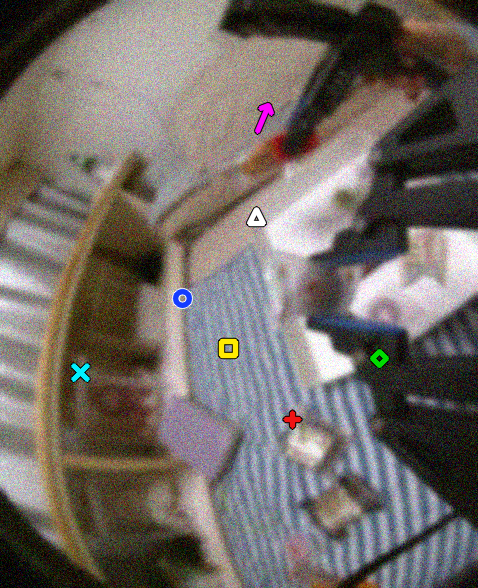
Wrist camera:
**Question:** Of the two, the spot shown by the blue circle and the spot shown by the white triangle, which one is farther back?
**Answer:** In this photo, of the spot shown by the blue circle and the spot shown by the white triangle, the more distant one is the spot shown by the blue circle.

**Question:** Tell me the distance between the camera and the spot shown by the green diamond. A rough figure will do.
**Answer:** The photo places the spot shown by the green diamond at a depth of 7 cm.

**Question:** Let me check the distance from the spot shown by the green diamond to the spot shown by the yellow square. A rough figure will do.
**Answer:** The distance of the spot shown by the green diamond from the spot shown by the yellow square is about 34 cm.

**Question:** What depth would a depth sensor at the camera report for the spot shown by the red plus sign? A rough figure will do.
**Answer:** The camera sees the spot shown by the red plus sign at a depth of 27 cm.

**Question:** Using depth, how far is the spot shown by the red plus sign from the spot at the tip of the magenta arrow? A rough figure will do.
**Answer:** Taking depth into account, the spot shown by the red plus sign and the spot at the tip of the magenta arrow are 61 cm apart.

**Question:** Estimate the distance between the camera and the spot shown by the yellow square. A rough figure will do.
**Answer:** In this image, the depth of the spot shown by the yellow square is roughly 39 cm.

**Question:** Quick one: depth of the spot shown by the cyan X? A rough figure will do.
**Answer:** Seen from the camera, the spot shown by the cyan X lies at a depth of 33 cm.

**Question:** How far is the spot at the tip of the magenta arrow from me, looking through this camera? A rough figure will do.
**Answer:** Along the camera's viewing axis, the spot at the tip of the magenta arrow is 42 cm out.

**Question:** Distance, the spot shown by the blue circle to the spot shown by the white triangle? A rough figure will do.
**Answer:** The direct distance between the spot shown by the blue circle and the spot shown by the white triangle works out to 26 cm.

